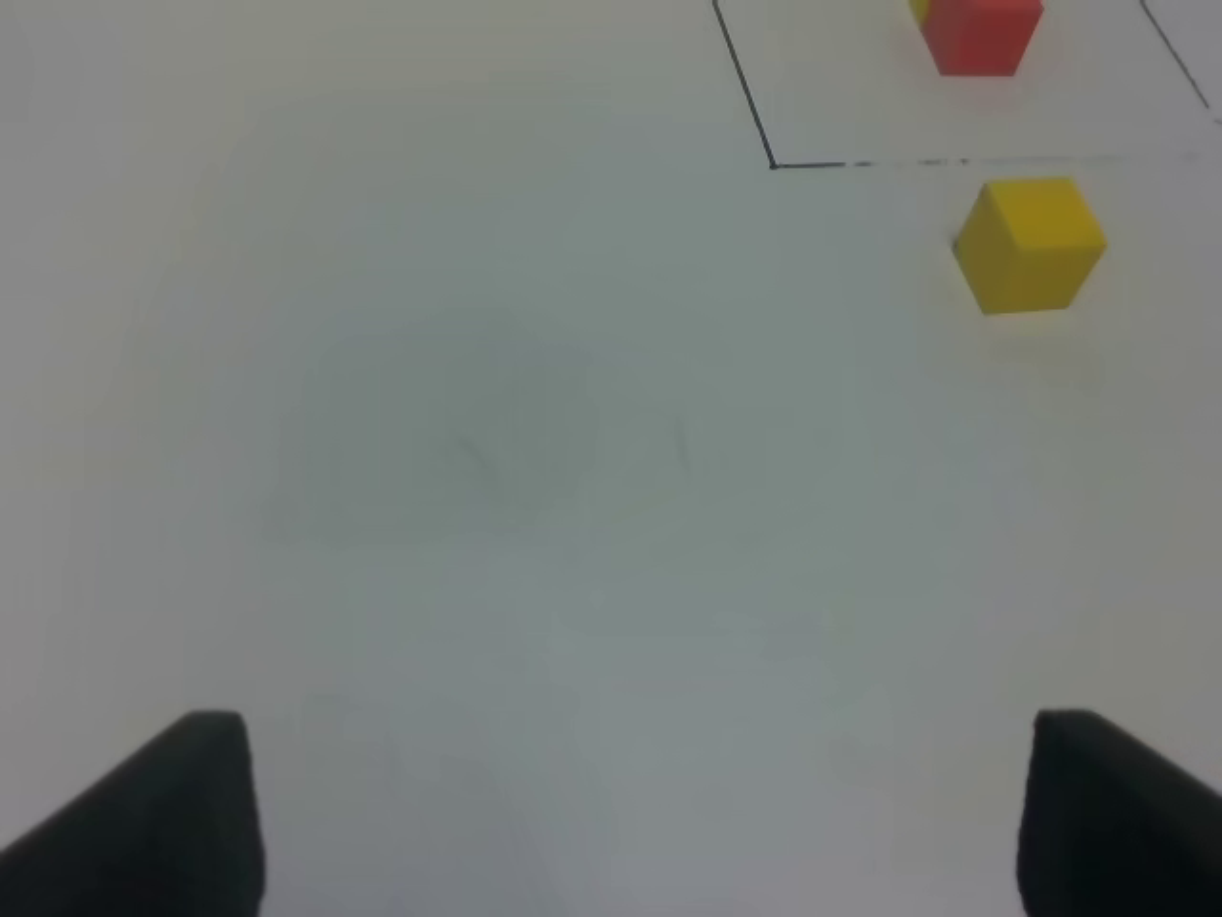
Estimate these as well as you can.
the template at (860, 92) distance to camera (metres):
0.57
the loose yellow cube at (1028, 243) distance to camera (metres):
0.46
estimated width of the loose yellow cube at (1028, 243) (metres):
0.06
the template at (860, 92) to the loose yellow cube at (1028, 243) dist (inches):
6
